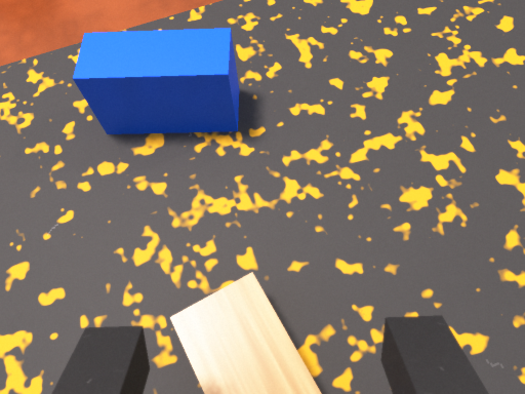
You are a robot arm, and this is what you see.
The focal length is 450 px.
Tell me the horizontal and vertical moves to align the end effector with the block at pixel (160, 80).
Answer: Translate 38 millimeters to the left and 42 millimeters up.
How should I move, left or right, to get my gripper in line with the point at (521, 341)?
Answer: Right, I think.
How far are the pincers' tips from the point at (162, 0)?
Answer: About 207 millimeters from the point at (162, 0).
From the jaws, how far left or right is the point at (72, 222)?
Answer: Looks like 77 millimeters to the left.
